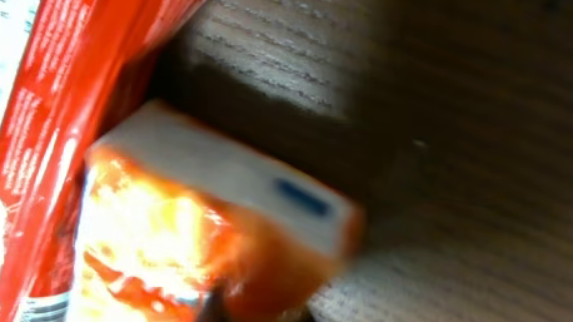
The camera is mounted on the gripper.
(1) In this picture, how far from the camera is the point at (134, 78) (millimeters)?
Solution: The camera is 76 millimeters from the point at (134, 78).
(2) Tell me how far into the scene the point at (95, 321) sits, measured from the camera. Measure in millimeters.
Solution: Estimated at 92 millimeters.
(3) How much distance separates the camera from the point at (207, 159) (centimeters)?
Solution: Around 7.8 centimeters.
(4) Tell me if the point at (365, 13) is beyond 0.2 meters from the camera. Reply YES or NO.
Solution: NO.
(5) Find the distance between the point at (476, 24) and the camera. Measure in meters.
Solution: Estimated at 0.075 meters.
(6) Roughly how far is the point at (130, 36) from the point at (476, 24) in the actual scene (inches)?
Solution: roughly 2.4 inches
